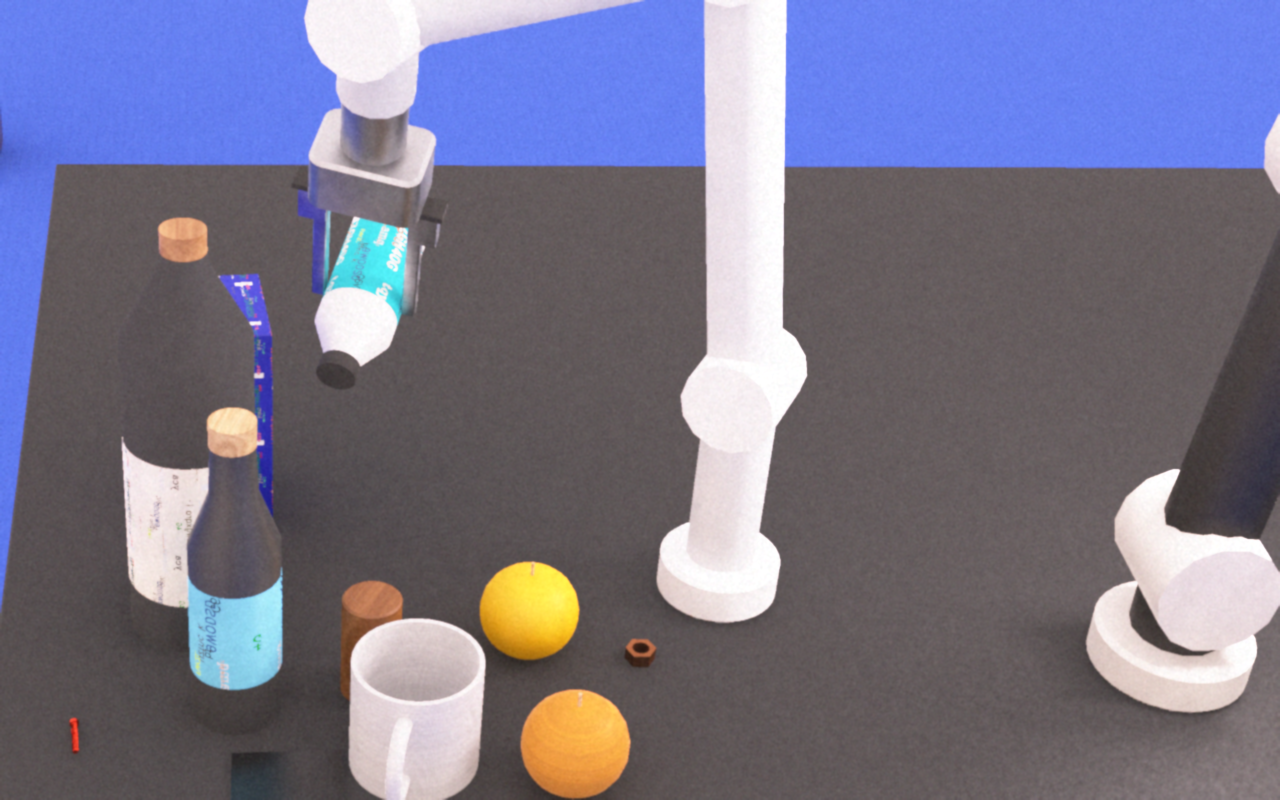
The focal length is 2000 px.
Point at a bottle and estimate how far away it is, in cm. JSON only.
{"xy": [234, 588], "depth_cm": 126.9}
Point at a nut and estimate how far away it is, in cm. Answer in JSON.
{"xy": [640, 653], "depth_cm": 143.0}
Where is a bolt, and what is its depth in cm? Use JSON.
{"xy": [74, 729], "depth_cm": 131.8}
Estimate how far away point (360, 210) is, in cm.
139.6
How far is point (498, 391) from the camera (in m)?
1.728
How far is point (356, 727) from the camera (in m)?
1.287
